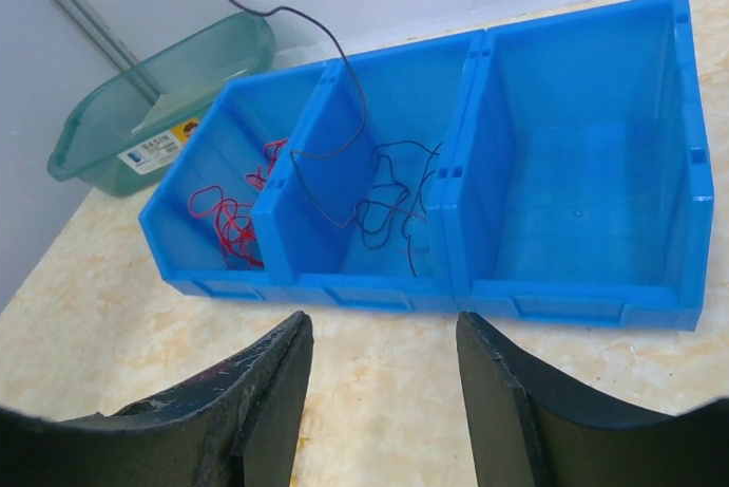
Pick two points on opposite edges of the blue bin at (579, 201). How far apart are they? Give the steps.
Real size ≈ 15.1 cm
Edges: (455, 154), (709, 166)
Size in the image = √((709 − 455)² + (166 − 154)²) = 254 px
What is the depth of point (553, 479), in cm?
6.4
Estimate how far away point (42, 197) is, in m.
0.718
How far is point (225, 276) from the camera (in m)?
0.423
